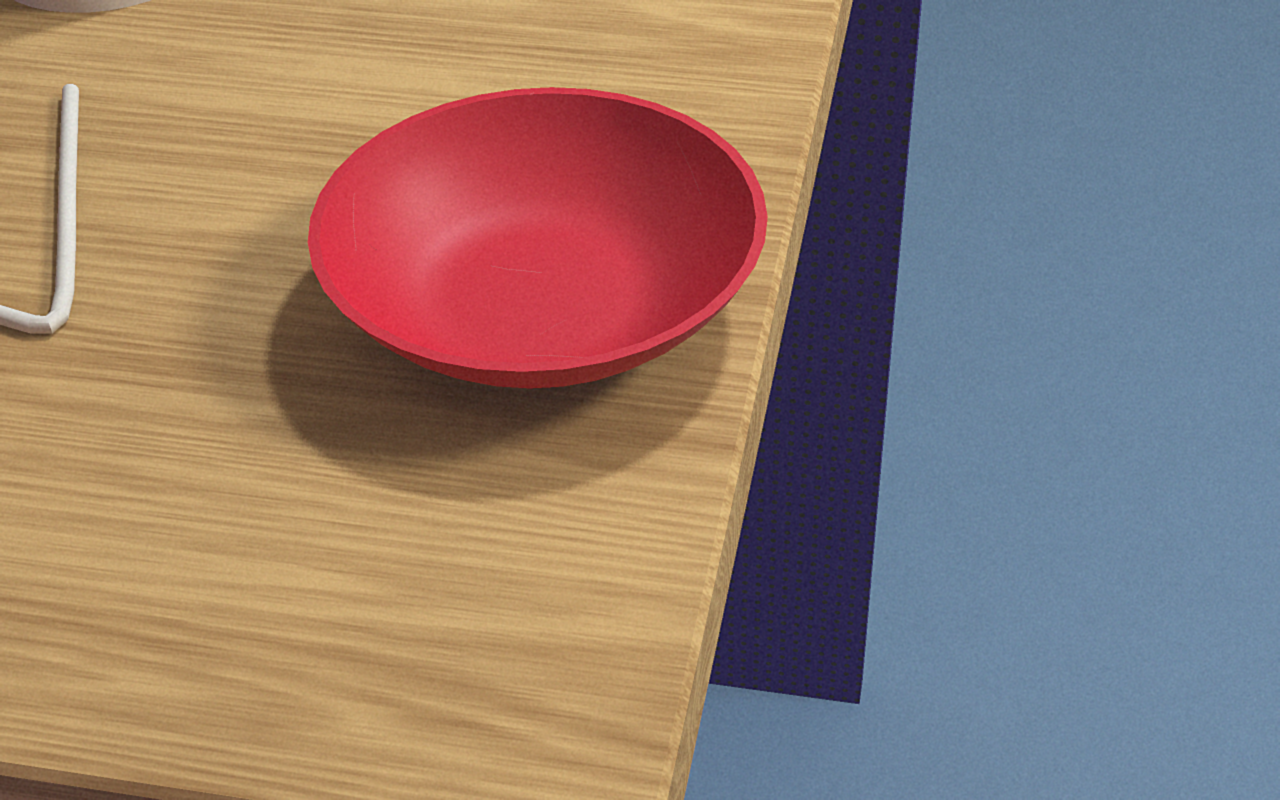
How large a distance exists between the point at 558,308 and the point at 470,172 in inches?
2.14

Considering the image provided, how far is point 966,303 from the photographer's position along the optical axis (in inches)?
70.49

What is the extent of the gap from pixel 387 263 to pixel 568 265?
0.048 meters

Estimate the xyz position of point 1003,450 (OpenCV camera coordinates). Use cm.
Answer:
(30.7, 4.3, 165.0)

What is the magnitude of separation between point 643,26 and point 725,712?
911mm

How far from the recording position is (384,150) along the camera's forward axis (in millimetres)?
526

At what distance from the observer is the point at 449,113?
0.536 metres

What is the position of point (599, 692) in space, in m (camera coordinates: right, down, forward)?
(-0.009, 0.063, 0.423)

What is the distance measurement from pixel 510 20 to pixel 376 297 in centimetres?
15.3

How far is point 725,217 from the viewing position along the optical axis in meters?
0.514

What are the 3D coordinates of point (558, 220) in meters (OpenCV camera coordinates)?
(-0.022, -0.049, 0.538)

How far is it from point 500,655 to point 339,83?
9.19 inches

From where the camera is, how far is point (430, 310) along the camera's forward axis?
512mm

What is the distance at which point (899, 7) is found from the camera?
1051 millimetres

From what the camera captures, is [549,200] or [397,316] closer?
[397,316]

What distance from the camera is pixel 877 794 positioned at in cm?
139.9

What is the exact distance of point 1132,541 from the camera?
157.1 cm

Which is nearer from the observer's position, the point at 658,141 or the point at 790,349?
the point at 658,141

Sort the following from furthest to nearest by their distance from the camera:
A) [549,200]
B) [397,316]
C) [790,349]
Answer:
[790,349], [549,200], [397,316]

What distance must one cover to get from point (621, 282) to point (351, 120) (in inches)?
4.56

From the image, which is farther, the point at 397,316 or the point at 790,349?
the point at 790,349

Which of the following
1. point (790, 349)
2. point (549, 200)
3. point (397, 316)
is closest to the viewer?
point (397, 316)

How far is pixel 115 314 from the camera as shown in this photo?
52.0cm
